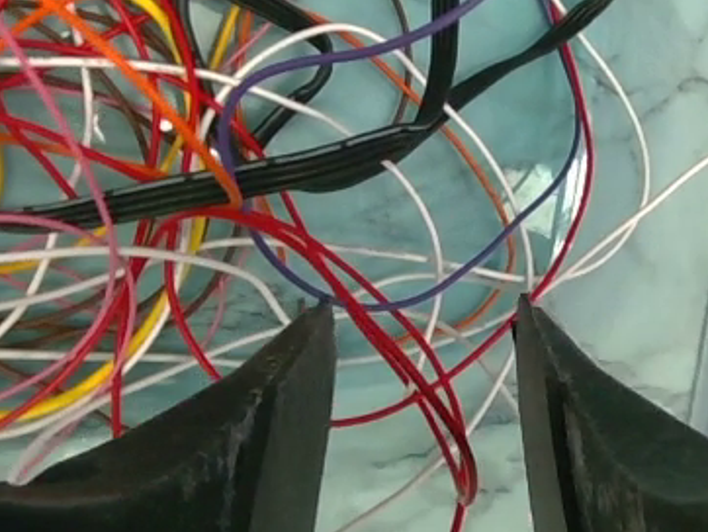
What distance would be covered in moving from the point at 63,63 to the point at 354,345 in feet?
0.366

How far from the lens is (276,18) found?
0.613ft

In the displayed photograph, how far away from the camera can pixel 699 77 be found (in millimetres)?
258

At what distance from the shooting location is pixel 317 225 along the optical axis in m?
0.214

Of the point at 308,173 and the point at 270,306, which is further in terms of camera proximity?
the point at 270,306

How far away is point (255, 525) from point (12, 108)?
5.10 inches

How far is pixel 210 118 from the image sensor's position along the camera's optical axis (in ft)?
0.601

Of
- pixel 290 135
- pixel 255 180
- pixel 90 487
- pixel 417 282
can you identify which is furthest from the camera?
pixel 417 282

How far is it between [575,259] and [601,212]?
0.72 inches

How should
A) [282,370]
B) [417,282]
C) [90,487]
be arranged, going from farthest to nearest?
[417,282], [282,370], [90,487]

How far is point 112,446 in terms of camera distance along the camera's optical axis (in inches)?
3.53

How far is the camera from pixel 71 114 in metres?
0.186

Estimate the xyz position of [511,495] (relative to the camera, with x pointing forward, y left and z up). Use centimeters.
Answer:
(27.0, -5.6, -8.1)

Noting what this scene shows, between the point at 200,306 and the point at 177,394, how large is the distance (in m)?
0.025

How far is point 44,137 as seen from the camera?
0.594 ft

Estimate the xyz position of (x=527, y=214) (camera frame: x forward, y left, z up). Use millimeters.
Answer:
(234, -54, 16)

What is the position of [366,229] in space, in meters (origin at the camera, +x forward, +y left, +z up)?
(0.217, -0.004, 0.010)

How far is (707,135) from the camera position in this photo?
10.47 inches

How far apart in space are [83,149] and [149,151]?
0.014 meters

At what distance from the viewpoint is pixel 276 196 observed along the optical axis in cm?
20.6

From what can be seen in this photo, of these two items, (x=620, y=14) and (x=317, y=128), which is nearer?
(x=317, y=128)

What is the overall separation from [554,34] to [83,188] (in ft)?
0.449

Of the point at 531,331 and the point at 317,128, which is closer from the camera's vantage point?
the point at 531,331
